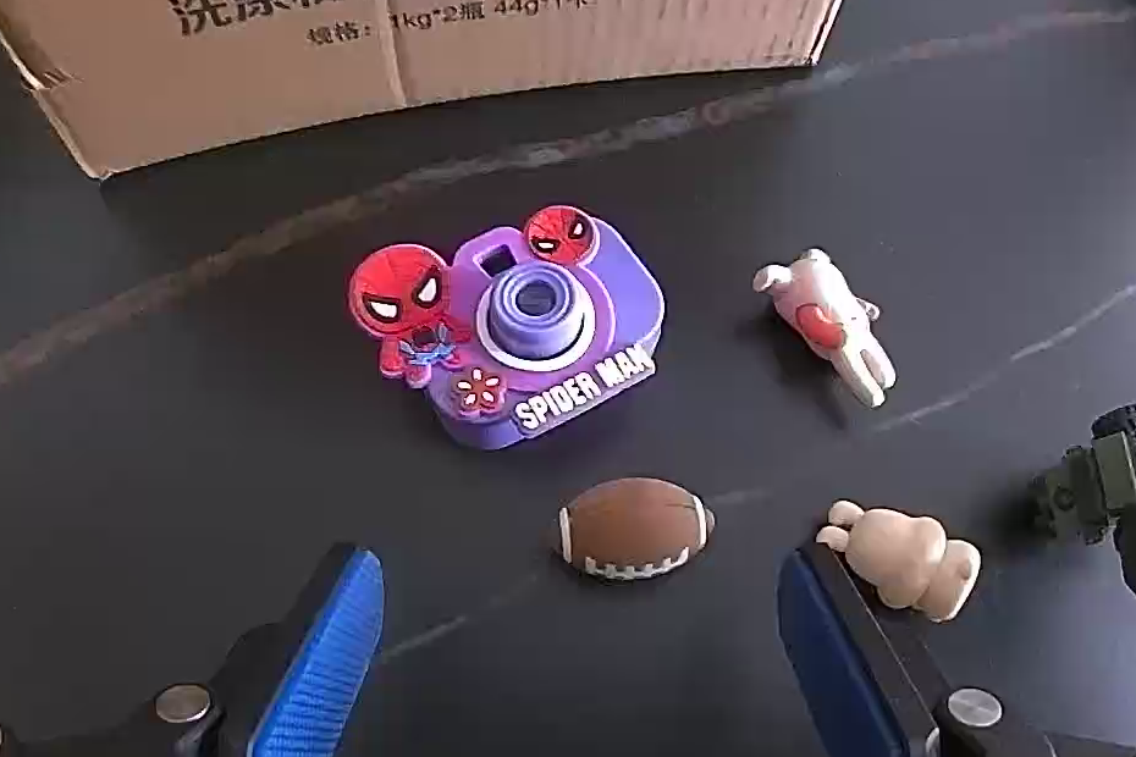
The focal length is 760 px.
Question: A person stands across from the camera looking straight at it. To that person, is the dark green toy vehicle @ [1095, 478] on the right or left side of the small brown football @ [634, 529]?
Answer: left

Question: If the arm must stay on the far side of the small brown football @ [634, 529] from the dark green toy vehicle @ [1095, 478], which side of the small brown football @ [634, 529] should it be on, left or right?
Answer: left

